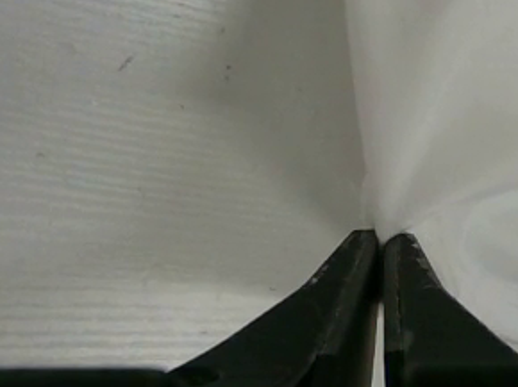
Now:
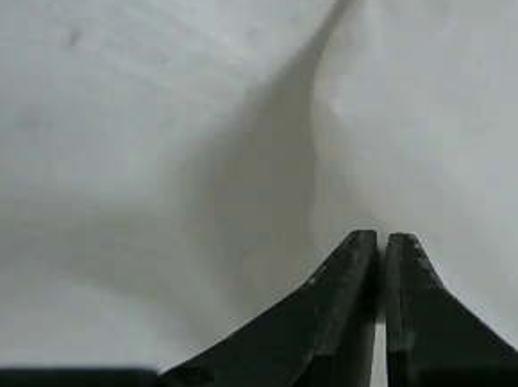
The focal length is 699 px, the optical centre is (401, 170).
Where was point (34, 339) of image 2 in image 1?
out of view
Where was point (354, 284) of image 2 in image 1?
on the gripper
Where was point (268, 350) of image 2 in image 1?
on the gripper
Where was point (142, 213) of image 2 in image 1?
out of view
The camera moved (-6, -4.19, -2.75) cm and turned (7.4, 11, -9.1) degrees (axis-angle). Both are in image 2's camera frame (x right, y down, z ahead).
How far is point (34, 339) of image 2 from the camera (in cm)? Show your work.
Same point in image 1: out of view, so can't triangulate
Estimated depth ≈ 15.8 cm
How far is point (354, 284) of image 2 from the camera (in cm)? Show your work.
Same point in image 1: it moves with the camera, so can't triangulate
Estimated depth ≈ 11.2 cm
